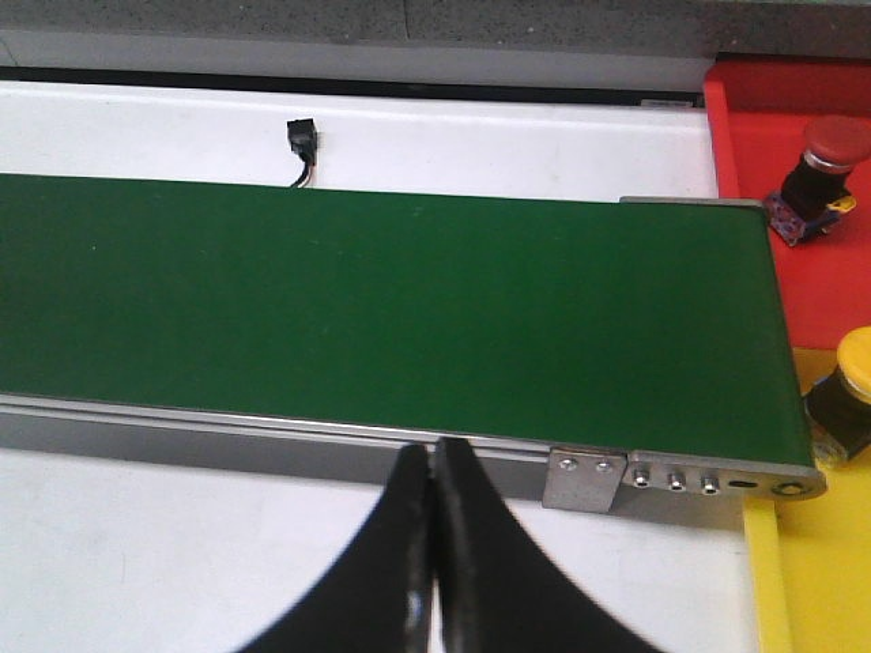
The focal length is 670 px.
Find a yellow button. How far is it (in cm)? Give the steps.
Position in the image: (855, 370)
Edges: (853, 331), (853, 391)
Span in the image = 391 − 331 = 60 px
True span ≈ 2.8 cm
Depth = focal length × true span ÷ span in the image = 670 × 2.8 ÷ 60 = 31.3 cm
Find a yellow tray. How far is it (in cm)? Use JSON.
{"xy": [817, 585], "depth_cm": 31.4}
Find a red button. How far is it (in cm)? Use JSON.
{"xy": [824, 150], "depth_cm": 37.7}
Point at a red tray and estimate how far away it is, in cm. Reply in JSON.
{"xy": [762, 123], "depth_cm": 50.0}
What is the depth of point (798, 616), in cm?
30.7
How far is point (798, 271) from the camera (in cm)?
41.9
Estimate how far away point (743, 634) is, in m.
0.307
